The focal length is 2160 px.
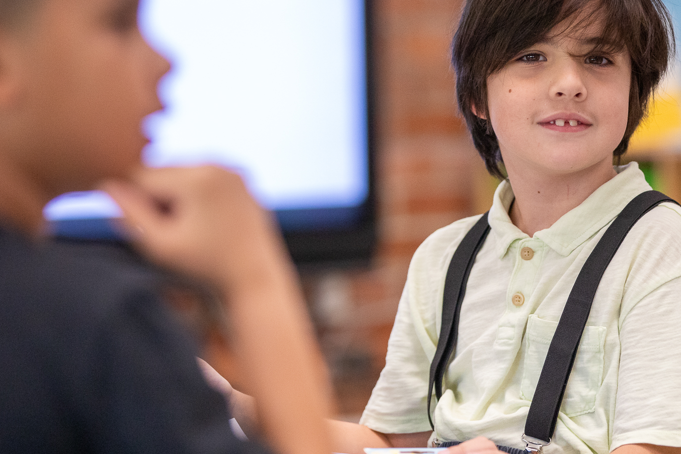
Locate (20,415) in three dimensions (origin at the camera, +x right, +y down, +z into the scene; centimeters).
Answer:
(-16, 9, 108)

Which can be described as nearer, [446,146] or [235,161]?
[235,161]

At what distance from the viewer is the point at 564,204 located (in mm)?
2476

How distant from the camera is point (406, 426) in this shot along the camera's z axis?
2.57 m

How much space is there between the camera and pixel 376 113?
5.82m

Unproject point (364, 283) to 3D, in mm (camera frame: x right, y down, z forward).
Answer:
(70, 166, 6344)

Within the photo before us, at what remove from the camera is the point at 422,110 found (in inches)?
262

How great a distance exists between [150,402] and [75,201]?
3.86m

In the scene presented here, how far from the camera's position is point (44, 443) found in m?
1.09

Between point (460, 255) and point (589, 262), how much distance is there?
0.37 metres

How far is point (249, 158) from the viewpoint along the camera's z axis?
537 centimetres

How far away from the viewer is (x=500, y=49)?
8.15 feet

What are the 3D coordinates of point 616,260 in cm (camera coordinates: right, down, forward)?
(29, 3, 223)

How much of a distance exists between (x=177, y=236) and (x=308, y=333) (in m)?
0.13

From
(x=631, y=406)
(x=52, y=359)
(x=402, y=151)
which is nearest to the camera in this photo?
(x=52, y=359)

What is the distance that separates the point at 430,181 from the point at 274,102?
1.33 meters

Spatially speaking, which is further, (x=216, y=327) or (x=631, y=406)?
(x=216, y=327)

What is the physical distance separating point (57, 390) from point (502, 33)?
1459 mm

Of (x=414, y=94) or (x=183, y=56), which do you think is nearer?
(x=183, y=56)

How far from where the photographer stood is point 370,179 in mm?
5820

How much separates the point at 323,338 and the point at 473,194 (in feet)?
3.13

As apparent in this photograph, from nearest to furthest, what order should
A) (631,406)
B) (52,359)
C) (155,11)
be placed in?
(52,359) → (631,406) → (155,11)

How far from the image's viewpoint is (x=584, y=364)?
220 cm
